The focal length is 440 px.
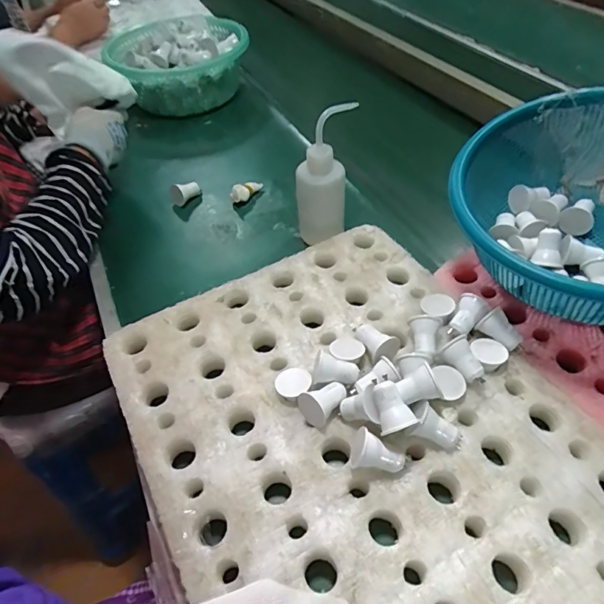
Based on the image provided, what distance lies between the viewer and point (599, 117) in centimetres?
49.6

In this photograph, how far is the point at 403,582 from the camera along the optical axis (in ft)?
1.050

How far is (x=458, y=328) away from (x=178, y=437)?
297 millimetres

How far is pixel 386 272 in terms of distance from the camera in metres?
0.526

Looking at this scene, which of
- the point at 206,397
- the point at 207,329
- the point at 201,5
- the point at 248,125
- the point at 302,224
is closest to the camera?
the point at 206,397

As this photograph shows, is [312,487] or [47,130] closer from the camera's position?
[312,487]

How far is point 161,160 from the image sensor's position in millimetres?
741

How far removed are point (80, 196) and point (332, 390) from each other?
41.8cm

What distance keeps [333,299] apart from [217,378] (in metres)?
0.158

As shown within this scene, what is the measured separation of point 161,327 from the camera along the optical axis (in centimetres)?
47.9

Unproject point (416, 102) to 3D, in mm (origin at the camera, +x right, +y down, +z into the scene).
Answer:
(302, -527, 1155)

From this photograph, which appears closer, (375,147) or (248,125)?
(248,125)

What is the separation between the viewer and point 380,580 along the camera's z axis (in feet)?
1.052

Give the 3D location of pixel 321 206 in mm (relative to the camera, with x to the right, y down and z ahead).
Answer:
(25, -122, 561)

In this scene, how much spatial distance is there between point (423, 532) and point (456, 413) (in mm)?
112

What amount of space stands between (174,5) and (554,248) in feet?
4.703

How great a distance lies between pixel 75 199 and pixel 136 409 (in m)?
0.293

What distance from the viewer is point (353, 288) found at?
1.676 ft

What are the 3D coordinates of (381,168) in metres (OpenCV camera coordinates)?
(0.233, -0.391, 1.281)

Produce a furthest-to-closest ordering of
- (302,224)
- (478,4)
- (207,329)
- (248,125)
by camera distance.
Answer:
(478,4)
(248,125)
(302,224)
(207,329)

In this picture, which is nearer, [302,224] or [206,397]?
[206,397]

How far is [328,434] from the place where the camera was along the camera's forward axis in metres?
0.395

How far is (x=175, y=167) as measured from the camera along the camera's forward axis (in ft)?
2.447
